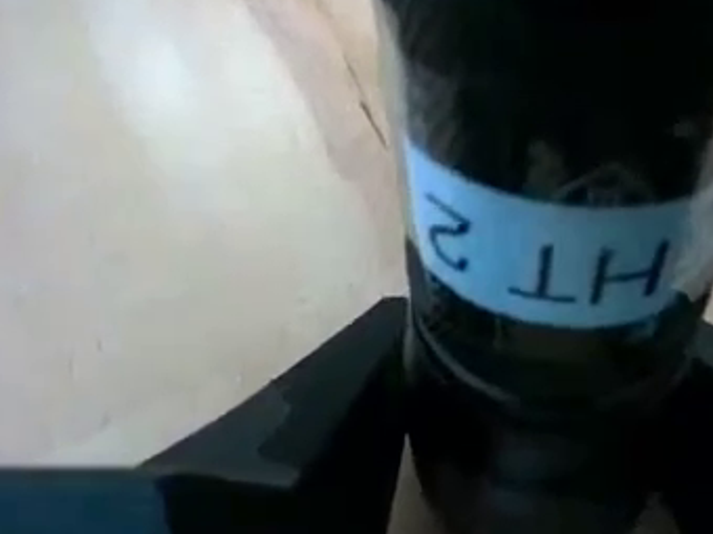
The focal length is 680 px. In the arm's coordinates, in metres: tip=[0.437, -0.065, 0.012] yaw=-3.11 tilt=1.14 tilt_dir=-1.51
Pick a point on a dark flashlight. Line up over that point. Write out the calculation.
Dark flashlight: at (563, 241)
Going straight down, the gripper lands at: (521, 348)
Offset right in the picture ≈ 0.002 m
Offset up in the picture ≈ -0.028 m (as if seen from straight overhead; perspective puts the point's pixel above the landing spot)
Picture right, in the arm's axes = (cos(yaw), sin(yaw)) = (cos(-3.11), sin(-3.11)) = (-1.000, -0.032)
Picture up, in the arm's axes = (-sin(yaw), cos(yaw)) = (0.032, -1.000)
Move = offset right × picture right + offset up × picture up = 0.002 × (-1.000, -0.032) + (-0.028) × (0.032, -1.000) = (-0.003, 0.028) m
Target = tip + move = (0.437, -0.065) + (-0.003, 0.028) = (0.434, -0.037) m
Distance to move = √((-0.003)² + 0.028²) = 0.028 m
Lined up before the move (within 0.02 m)? 0.028 ≥ 0.02, so no
